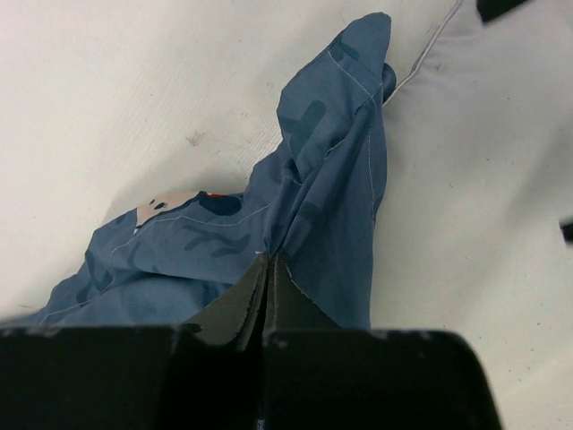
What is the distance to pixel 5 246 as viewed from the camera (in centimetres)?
40.7

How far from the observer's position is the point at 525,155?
33.0cm

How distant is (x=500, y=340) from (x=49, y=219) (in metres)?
0.508

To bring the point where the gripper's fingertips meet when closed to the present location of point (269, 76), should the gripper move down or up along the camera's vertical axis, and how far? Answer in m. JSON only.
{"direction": "up", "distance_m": 0.155}

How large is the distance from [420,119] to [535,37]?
11.9cm

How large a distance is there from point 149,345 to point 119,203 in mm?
389

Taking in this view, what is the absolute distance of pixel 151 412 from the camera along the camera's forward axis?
0.029 metres

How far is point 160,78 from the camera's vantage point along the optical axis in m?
0.354

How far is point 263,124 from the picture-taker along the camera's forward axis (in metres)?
0.349

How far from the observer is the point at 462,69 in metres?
0.322

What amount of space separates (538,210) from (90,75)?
469 millimetres

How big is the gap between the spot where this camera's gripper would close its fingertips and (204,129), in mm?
247

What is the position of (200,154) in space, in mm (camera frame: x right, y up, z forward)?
(-90, 66, 362)

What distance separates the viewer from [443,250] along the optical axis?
352 millimetres

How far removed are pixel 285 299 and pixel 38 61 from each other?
1.384 ft

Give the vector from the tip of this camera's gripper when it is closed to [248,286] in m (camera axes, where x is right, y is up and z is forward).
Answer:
(-0.007, -0.003, -0.045)

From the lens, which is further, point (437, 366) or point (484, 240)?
point (484, 240)

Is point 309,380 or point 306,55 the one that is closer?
point 309,380

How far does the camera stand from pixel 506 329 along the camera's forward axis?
36.0cm

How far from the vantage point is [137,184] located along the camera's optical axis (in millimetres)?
375

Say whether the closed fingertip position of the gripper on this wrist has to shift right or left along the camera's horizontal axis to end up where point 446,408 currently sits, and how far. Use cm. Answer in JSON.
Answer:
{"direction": "right", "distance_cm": 1.8}

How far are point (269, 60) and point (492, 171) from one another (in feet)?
0.783

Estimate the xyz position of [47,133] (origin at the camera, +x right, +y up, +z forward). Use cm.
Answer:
(-26.0, 9.3, 37.7)

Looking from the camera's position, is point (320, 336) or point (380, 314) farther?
point (380, 314)

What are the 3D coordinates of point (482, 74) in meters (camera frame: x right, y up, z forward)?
(0.179, 0.132, 0.322)
